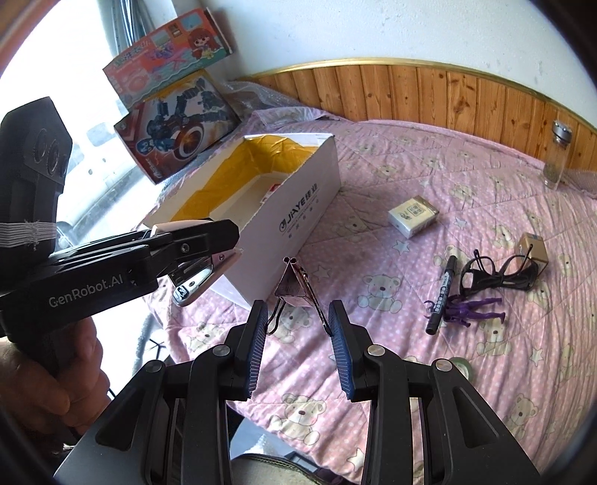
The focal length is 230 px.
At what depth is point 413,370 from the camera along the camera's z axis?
6.9 cm

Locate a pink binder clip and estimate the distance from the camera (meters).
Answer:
(293, 284), 0.122 meters

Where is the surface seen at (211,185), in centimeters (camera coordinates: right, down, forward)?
(-17.7, -12.9, 45.0)

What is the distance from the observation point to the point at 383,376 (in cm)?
6.4

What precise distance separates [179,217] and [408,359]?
44.0cm

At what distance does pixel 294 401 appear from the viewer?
221 millimetres

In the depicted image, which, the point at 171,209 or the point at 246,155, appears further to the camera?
the point at 246,155

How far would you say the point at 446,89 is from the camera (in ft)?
1.42

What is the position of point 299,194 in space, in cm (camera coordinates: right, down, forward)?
(0.5, -7.5, 32.3)

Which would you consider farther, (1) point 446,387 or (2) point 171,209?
(2) point 171,209

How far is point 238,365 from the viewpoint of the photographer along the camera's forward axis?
75mm

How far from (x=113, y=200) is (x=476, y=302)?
4838 mm

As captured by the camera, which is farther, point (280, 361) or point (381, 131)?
point (381, 131)

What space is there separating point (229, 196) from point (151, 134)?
20.60 inches

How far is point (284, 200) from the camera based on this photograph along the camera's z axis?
29.9cm

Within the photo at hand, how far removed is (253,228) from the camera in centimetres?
26.0

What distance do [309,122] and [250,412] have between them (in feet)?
2.79

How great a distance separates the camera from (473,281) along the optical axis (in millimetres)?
223
